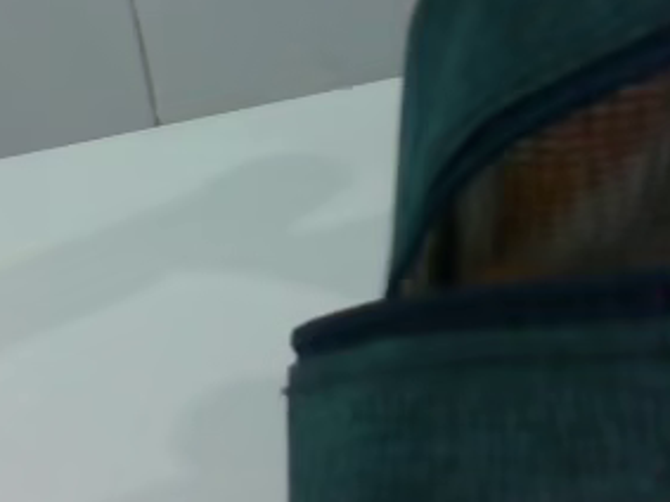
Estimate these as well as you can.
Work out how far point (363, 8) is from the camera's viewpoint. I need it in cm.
125.2 cm.
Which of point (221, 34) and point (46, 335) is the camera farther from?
It would be point (221, 34).
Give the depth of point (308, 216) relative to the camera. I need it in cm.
Point (308, 216) sits about 60.0 cm away.
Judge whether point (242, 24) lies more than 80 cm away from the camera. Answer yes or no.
Yes.
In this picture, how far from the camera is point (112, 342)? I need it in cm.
Around 52.1 cm.
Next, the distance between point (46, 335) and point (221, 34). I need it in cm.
It's about 78.5 cm.
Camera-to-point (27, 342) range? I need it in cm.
Its depth is about 52.7 cm.
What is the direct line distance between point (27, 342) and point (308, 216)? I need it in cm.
Best guess: 13.6 cm.
